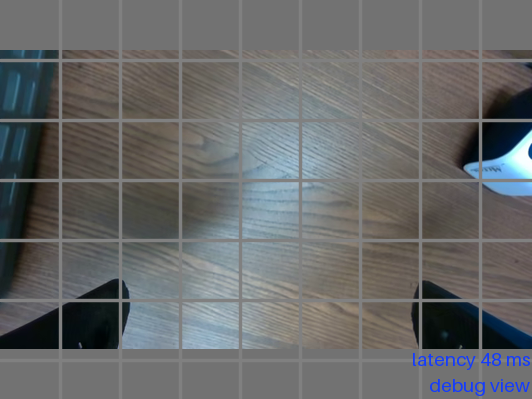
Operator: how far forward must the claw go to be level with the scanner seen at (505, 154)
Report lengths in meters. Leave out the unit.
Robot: 0.22
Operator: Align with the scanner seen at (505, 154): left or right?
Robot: right
